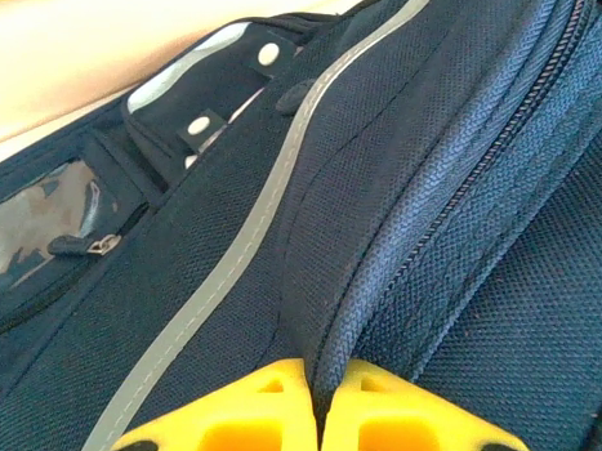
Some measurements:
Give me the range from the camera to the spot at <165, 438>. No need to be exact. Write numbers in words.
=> Seven centimetres
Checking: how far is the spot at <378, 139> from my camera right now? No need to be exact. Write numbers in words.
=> Eleven centimetres
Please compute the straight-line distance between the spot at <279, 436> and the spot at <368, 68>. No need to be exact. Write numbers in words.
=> Nine centimetres
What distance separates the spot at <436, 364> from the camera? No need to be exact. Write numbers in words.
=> Nine centimetres
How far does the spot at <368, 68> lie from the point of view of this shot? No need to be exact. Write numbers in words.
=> Twelve centimetres
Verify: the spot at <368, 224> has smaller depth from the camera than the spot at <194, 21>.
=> Yes
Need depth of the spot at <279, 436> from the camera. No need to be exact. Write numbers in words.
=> Seven centimetres
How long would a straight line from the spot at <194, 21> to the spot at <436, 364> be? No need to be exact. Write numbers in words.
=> Forty-three centimetres
